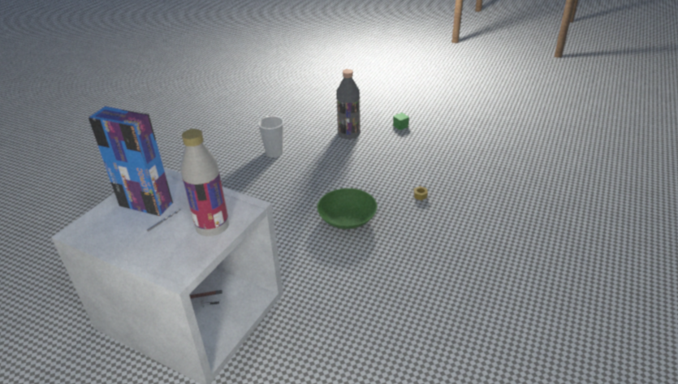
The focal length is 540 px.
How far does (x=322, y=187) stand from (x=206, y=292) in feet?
1.414

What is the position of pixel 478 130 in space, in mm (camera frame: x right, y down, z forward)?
(406, -179, 1574)

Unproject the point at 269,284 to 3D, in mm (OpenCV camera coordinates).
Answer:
(-136, 182, 1070)

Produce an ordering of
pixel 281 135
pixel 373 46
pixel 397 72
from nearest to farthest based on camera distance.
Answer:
pixel 281 135, pixel 397 72, pixel 373 46

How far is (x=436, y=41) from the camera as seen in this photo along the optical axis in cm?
210.5

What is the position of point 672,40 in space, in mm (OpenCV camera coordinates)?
(1263, -572, 2047)

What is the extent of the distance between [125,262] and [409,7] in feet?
6.385

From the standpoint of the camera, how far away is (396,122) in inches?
62.35

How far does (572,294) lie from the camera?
1.071 metres

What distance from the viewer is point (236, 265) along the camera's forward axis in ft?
3.578

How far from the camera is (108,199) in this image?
97.6 cm

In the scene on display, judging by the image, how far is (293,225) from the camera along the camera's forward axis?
49.68 inches

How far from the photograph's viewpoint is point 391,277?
1.122 meters

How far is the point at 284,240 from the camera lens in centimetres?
122.1

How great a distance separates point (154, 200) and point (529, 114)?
1.175m

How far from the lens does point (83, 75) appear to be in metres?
1.948

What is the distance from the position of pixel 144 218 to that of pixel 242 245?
193mm

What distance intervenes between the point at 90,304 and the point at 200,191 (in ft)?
1.130

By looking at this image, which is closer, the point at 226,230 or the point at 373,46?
the point at 226,230

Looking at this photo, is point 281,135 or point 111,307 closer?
point 111,307

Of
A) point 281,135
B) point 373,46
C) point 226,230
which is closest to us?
point 226,230

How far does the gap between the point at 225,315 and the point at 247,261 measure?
0.362 feet

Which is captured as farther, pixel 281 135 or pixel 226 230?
pixel 281 135
